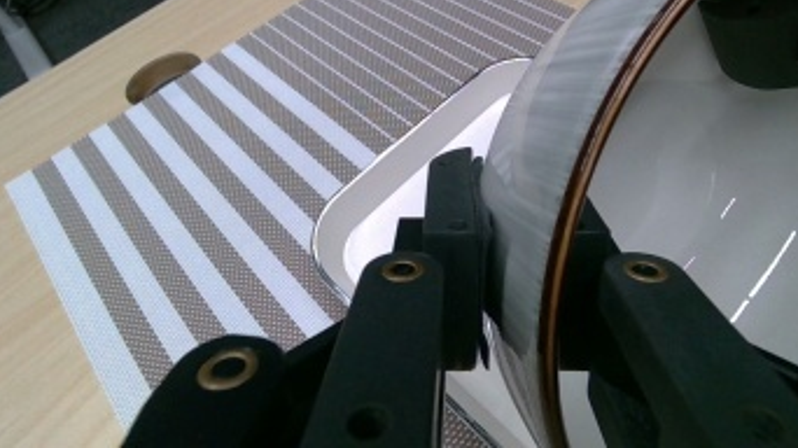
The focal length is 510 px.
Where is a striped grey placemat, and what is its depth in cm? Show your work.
Pixel: (171, 208)
Endpoints: (71, 315), (563, 7)
Size in the image = √((563 − 71)² + (315 − 7)²) = 580 px
Real size ≈ 30.1 cm
Distance from the camera = focal length × real size / size in the image = 510 × 30.1 / 580 = 26.5 cm
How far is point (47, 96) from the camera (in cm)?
32.6
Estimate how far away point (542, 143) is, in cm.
7.6
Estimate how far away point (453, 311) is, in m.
0.079
